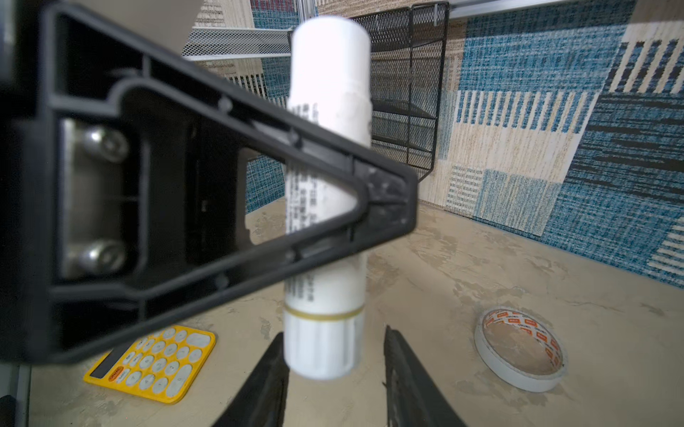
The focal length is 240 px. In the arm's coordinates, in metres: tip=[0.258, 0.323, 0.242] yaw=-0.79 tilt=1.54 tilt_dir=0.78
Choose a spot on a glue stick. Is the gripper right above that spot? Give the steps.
Glue stick: at (322, 199)
Where the gripper would land: (335, 348)
Offset right in the picture ~ 0.001 m
Offset up in the picture ~ -0.003 m
Picture right, in the arm's axes = (cos(yaw), sin(yaw)) = (cos(-0.79), sin(-0.79)) = (0.704, -0.710)
Picture up, in the arm's axes = (-sin(yaw), cos(yaw)) = (0.710, 0.704)
Move = offset right * picture right + offset up * picture up = 0.001 * (0.704, -0.710) + (-0.003) * (0.710, 0.704) = (-0.001, -0.003) m
New position = tip + move = (0.258, 0.323) + (-0.001, -0.003) = (0.257, 0.320) m
Distance to move = sqrt((-0.001)**2 + (-0.003)**2) = 0.003 m
Lined up (within 0.02 m)? 0.003 < 0.02, so yes
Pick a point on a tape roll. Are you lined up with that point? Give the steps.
Tape roll: at (520, 355)
Where the gripper would land: (335, 348)
Offset right in the picture ~ 0.217 m
Offset up in the picture ~ 0.124 m (as if seen from straight overhead; perspective puts the point's pixel below the landing spot)
Picture right, in the arm's axes = (cos(yaw), sin(yaw)) = (cos(-0.79), sin(-0.79)) = (0.704, -0.710)
Picture up, in the arm's axes = (-sin(yaw), cos(yaw)) = (0.710, 0.704)
Move = offset right * picture right + offset up * picture up = 0.217 * (0.704, -0.710) + 0.124 * (0.710, 0.704) = (0.241, -0.067) m
New position = tip + move = (0.258, 0.323) + (0.241, -0.067) = (0.499, 0.256) m
Distance to move = sqrt(0.241**2 + (-0.067)**2) = 0.250 m
Lined up (within 0.02 m)? 0.250 >= 0.02, so no
